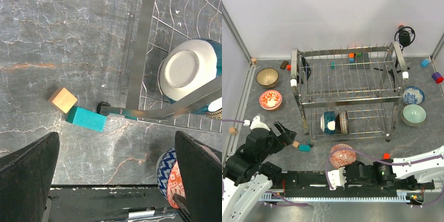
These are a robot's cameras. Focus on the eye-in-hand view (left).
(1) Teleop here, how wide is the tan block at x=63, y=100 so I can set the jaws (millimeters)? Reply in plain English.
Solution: It's about 28 millimeters across.
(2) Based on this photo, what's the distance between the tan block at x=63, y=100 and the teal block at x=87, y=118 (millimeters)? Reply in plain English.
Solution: Around 43 millimeters.
